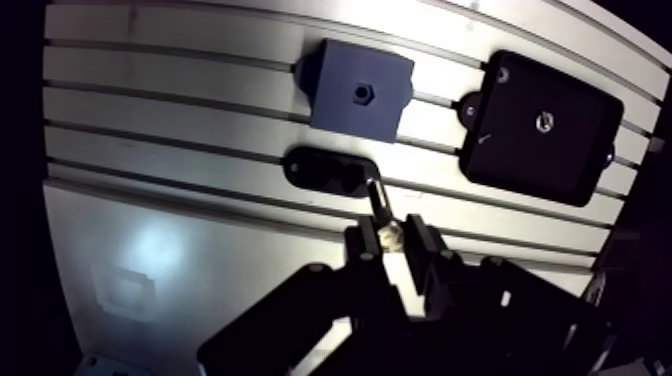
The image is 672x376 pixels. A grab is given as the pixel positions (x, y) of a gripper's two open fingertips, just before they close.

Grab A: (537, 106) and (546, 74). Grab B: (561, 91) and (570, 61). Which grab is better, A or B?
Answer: B

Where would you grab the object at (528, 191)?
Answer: [[562, 87], [568, 65]]

